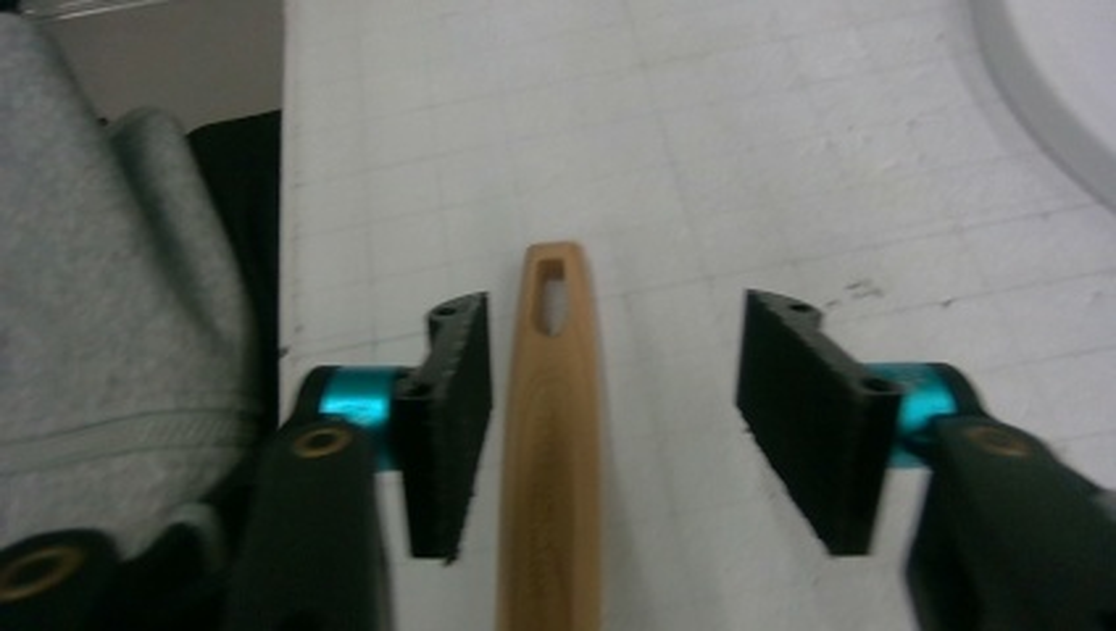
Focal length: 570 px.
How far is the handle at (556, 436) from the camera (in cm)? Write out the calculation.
Real size: about 2.2 cm
Opposite edges: (506, 436), (598, 436)
Size in pixels = 598 - 506 = 92 px
Depth = focal length * real size / size in pixels = 570 * 2.2 / 92 = 13.6 cm
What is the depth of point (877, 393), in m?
0.07
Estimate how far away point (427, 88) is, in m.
0.19
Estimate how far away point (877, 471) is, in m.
0.07
